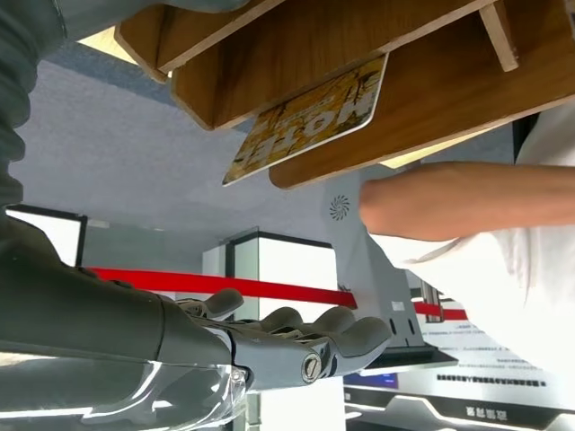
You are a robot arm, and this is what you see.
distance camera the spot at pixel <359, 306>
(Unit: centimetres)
125.1 cm

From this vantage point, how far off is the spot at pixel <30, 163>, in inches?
84.7 in

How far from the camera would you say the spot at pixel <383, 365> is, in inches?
41.5 in

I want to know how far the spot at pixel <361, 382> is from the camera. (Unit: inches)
361.3 in

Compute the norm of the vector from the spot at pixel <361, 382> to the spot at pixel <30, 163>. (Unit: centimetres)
884.2 cm

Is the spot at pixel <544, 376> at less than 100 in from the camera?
no

